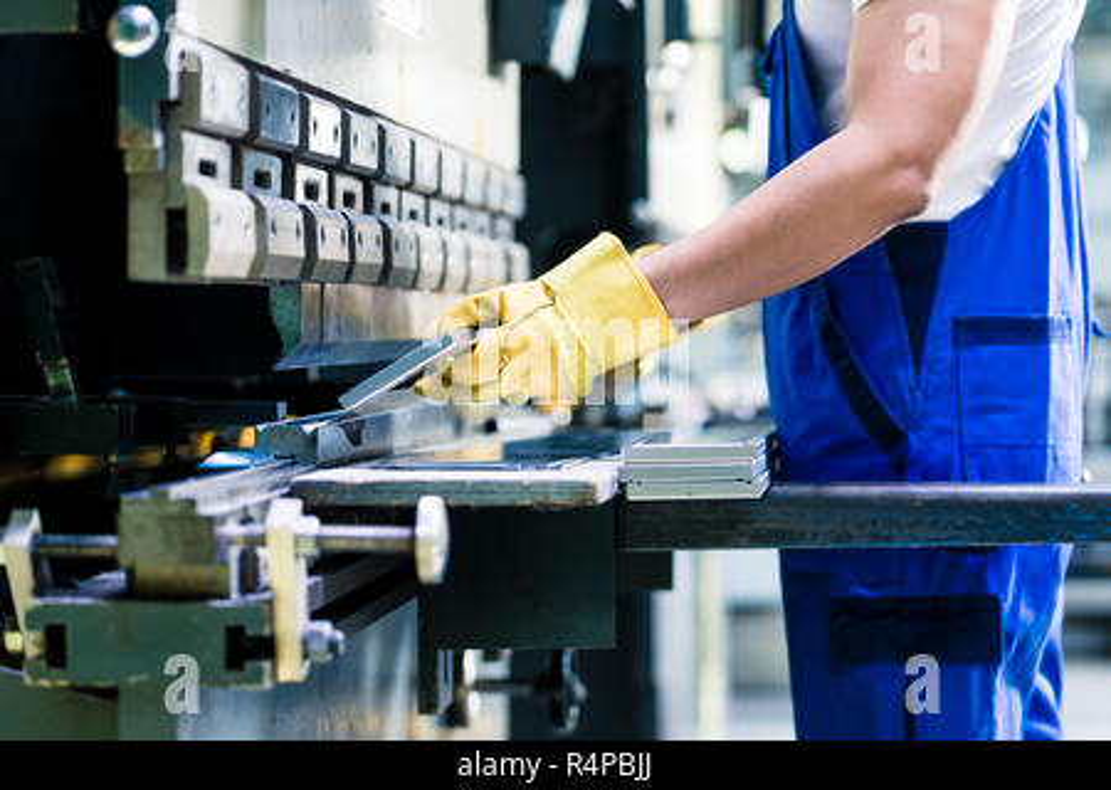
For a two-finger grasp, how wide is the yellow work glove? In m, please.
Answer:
0.11m
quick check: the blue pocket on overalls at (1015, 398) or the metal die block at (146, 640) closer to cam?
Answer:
The metal die block
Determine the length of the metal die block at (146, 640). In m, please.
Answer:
0.18m
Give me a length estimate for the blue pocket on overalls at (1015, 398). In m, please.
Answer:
0.16m
